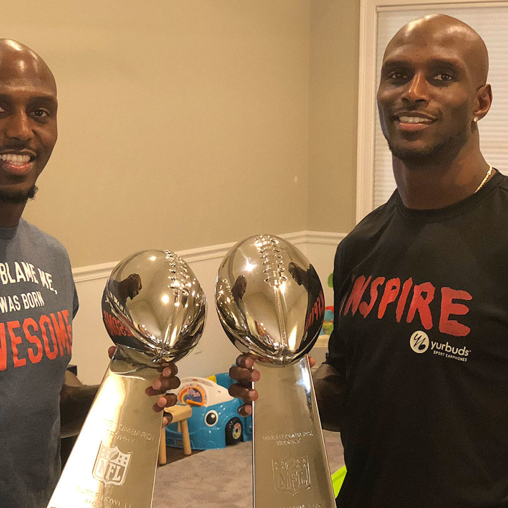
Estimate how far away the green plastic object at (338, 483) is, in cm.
272.7
